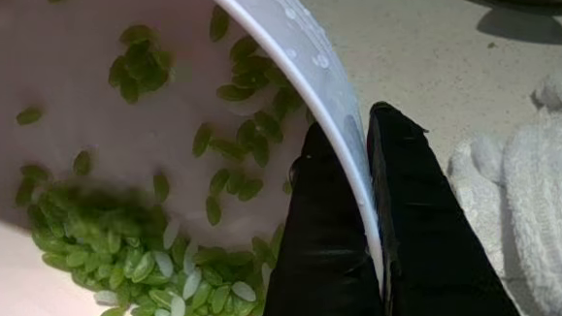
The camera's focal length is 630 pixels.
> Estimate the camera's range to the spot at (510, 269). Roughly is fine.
about 33 centimeters
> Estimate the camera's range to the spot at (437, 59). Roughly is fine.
about 45 centimeters
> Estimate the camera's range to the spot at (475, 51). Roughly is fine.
about 45 centimeters
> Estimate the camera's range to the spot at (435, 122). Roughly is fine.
about 42 centimeters
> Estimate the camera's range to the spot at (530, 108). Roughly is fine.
about 42 centimeters
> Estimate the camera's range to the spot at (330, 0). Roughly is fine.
about 49 centimeters
